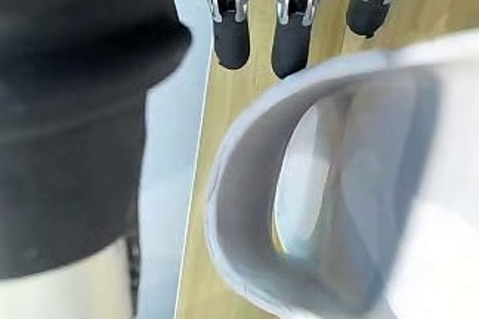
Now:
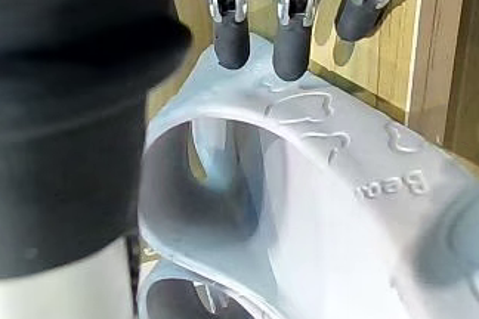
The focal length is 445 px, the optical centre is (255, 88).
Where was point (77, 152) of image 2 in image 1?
on the gripper
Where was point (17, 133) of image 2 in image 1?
on the gripper
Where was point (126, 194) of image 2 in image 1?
on the gripper
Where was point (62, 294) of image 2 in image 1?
on the gripper
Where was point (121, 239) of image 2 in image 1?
on the gripper
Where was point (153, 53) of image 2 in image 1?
on the gripper
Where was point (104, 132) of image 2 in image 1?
on the gripper
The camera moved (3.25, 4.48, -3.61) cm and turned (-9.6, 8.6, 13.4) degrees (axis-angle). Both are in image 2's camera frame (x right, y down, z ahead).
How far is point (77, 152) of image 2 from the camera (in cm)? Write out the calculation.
Match in image 1: it moves with the camera, so can't triangulate
Estimated depth ~ 5.1 cm
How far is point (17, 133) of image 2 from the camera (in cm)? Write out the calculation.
Match in image 1: it moves with the camera, so can't triangulate
Estimated depth ~ 4.5 cm
